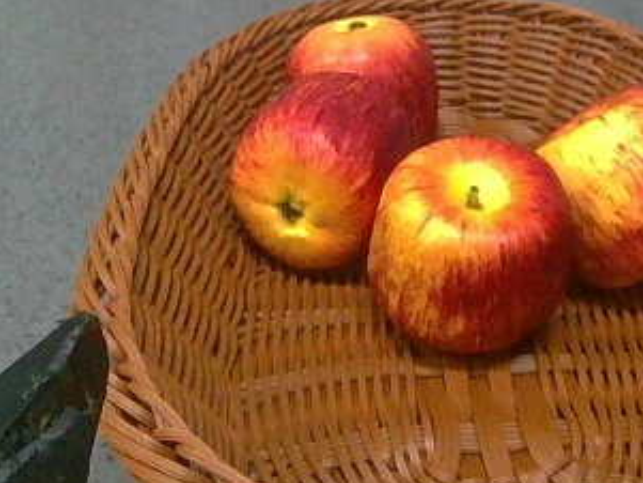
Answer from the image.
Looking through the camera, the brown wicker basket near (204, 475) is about eight inches away.
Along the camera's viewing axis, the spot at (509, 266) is ten inches out.
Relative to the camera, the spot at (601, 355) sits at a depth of twelve inches.
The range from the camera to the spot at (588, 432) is eleven inches.
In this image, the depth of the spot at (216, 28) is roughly twenty-three inches.
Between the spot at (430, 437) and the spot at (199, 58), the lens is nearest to the spot at (430, 437).
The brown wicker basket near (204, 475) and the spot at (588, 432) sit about five inches from each other.
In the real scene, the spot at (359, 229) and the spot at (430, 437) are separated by three inches, point to point.
